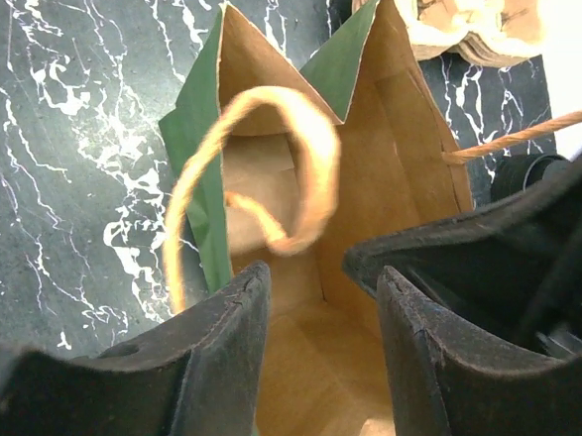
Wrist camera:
Depth estimate for the spot at pixel column 159, row 348, please. Use cm. Return JSON. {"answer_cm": 7.9}
What's the camera depth reading for the spot at pixel column 62, row 171? Use cm. Return JSON. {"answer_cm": 36.3}
Depth to the spot at pixel column 304, row 33, please. Use cm. Return JSON. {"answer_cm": 41.6}
What's the camera's distance to the spot at pixel column 111, row 131? Use cm. Return JSON. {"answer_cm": 37.1}
How far does the camera sit from the spot at pixel column 82, row 294? Use cm. Return JSON. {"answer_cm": 37.5}
Which of the spot at pixel column 448, row 266 or the spot at pixel column 414, row 380 is the shorter distance from the camera? Return JSON. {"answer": "spot at pixel column 414, row 380"}
Now find how far the spot at pixel column 304, row 33 is from the spot at pixel column 159, row 348. Use cm. Return JSON. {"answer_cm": 39.5}
